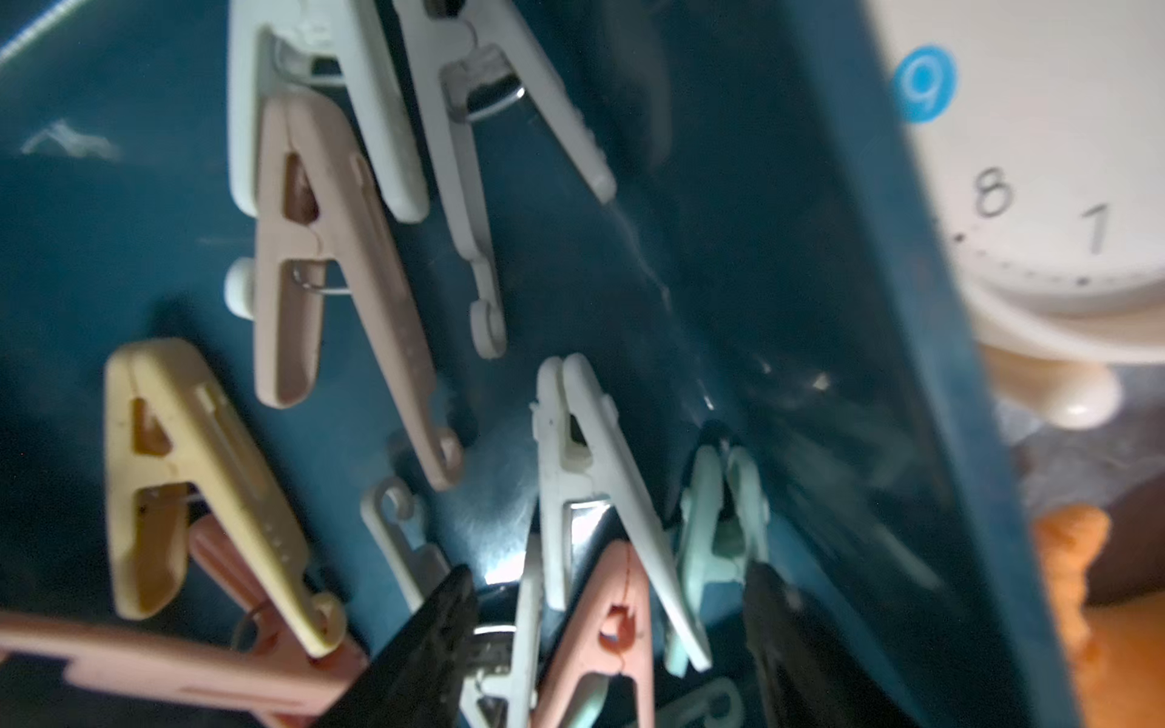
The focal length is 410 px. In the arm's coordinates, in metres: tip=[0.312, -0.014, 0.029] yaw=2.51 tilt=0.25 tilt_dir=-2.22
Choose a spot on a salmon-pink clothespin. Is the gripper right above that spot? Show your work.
Salmon-pink clothespin: pixel (609, 631)
Where the gripper would land: (603, 577)
Error right in the picture: about 0.001 m
Error up in the picture: about -0.014 m
Picture right, in the arm's axes = (cos(yaw), sin(yaw)) = (cos(2.51), sin(2.51)) = (-0.807, 0.590)
Picture up, in the arm's axes = (-sin(yaw), cos(yaw)) = (-0.590, -0.807)
Move = error right * picture right + error up * picture up = 0.001 * (-0.807, 0.590) + (-0.014) * (-0.590, -0.807) = (0.007, 0.012) m
Target = tip + move = (0.312, -0.014) + (0.007, 0.012) = (0.319, -0.002) m
Length of the move = sqrt(0.007^2 + 0.012^2) = 0.014 m
Lined up (within 0.02 m)? 0.014 < 0.02, so yes
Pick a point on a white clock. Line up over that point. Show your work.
White clock: pixel (1041, 188)
Where the gripper would land: (603, 577)
Error right in the picture: about 0.070 m
Error up in the picture: about 0.080 m
Picture right, in the arm's axes = (cos(yaw), sin(yaw)) = (cos(2.51), sin(2.51)) = (-0.807, 0.590)
Picture up, in the arm's axes = (-sin(yaw), cos(yaw)) = (-0.590, -0.807)
Move = error right * picture right + error up * picture up = 0.070 * (-0.807, 0.590) + 0.080 * (-0.590, -0.807) = (-0.104, -0.023) m
Target = tip + move = (0.312, -0.014) + (-0.104, -0.023) = (0.208, -0.037) m
Length of the move = sqrt((-0.104)^2 + (-0.023)^2) = 0.107 m
Lined up already (within 0.02 m)? 0.107 >= 0.02, so no
